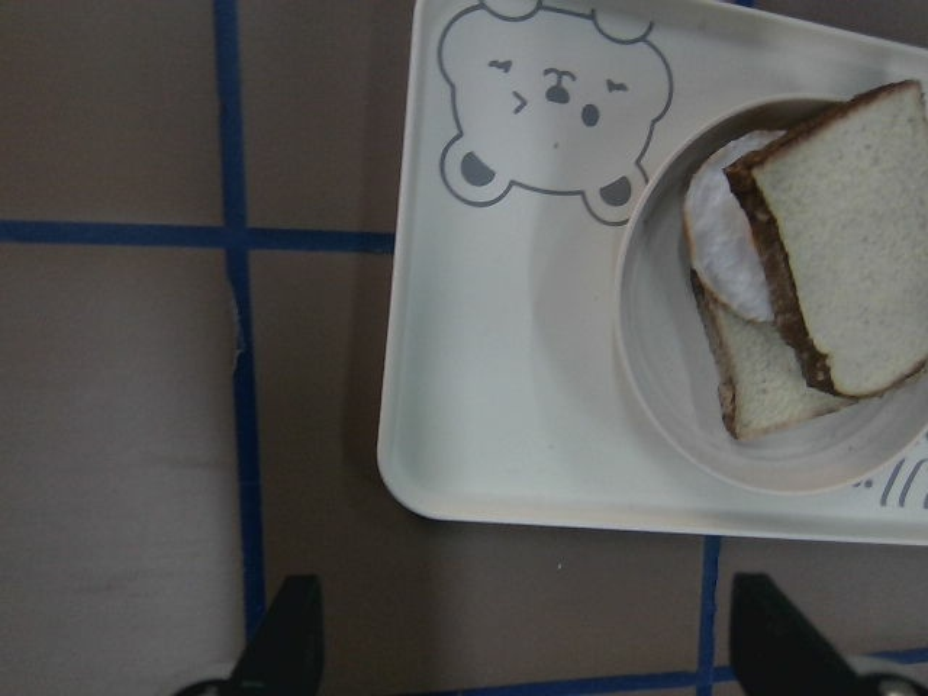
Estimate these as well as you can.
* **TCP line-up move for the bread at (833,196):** Right: 14.4 cm and up: 11.0 cm
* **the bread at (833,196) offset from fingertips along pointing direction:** 13.9 cm
